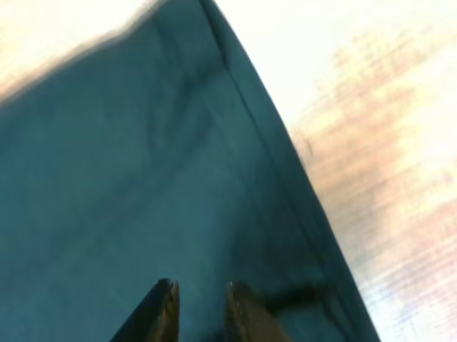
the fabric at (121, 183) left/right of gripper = Left.
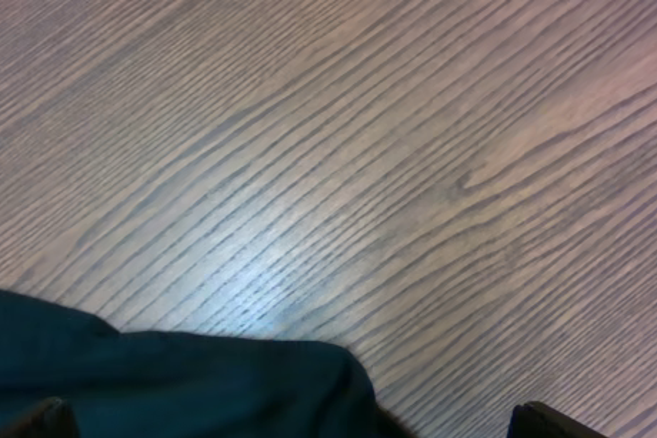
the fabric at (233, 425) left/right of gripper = Left.
